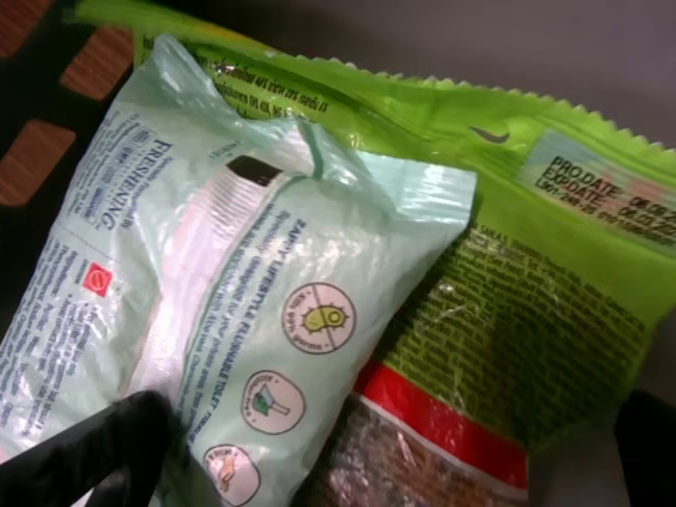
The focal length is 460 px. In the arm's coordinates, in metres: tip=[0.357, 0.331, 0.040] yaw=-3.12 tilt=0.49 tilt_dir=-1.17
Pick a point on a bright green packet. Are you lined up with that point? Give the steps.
Bright green packet: pixel (487, 314)
Where the gripper would land: (393, 409)
Gap right in the picture ≈ 0.019 m
Gap up in the picture ≈ 0.021 m
Picture right, in the arm's axes = (cos(yaw), sin(yaw)) = (cos(-3.12), sin(-3.12)) = (-1.000, -0.022)
Picture up, in the arm's axes = (-sin(yaw), cos(yaw)) = (0.022, -1.000)
Move = gap right · picture right + gap up · picture up = 0.019 · (-1.000, -0.022) + 0.021 · (0.022, -1.000) = (-0.019, -0.021) m
New position = tip + move = (0.357, 0.331) + (-0.019, -0.021) = (0.338, 0.310) m
Distance to move = √((-0.019)² + (-0.021)²) = 0.028 m
Lined up (within 0.02 m)? 0.028 ≥ 0.02, so no
